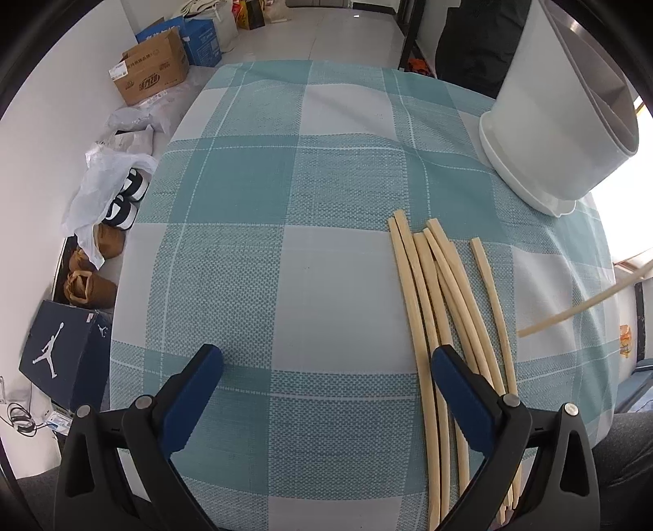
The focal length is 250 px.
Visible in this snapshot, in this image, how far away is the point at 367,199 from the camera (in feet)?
0.455

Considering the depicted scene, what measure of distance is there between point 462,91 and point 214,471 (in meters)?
0.382

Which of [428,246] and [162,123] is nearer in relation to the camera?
[428,246]

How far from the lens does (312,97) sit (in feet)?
0.535

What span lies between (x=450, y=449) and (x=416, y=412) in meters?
0.034

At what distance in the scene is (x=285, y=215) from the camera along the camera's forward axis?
0.438 feet

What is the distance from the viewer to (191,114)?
15.6 centimetres

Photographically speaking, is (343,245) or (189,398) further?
(343,245)

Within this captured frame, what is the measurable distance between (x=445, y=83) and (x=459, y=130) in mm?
92

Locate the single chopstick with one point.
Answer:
(579, 309)

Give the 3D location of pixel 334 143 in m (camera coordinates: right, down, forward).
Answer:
(0.005, -0.089, 0.149)

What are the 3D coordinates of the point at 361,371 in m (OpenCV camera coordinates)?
(0.017, 0.044, 0.114)

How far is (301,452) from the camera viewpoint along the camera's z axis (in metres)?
0.101

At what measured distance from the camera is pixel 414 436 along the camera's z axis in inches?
4.11

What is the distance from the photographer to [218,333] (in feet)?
0.377

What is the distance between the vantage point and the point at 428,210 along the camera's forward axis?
138 millimetres

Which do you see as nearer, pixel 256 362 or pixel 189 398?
pixel 189 398
